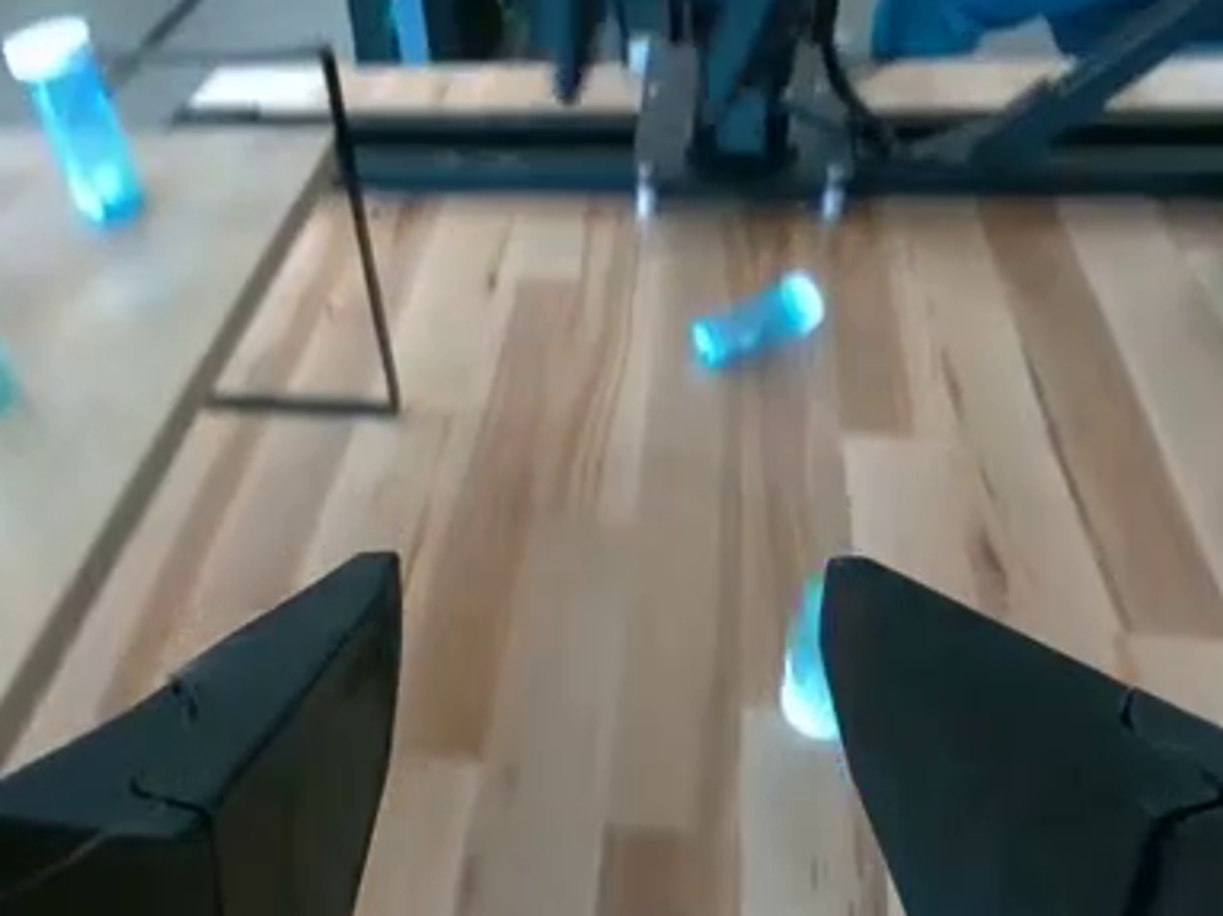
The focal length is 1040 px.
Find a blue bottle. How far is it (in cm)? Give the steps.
Pixel: (52, 55)
Endpoints: (39, 22), (110, 224)
Apparent size = √((110 - 39)² + (224 - 22)²) = 214 px
Physical size ≈ 6.7 cm
Distance = focal length × physical size / apparent size = 1040 × 6.7 / 214 = 32.6 cm
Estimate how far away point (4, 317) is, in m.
0.320
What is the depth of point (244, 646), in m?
0.080
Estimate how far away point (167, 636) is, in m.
0.404
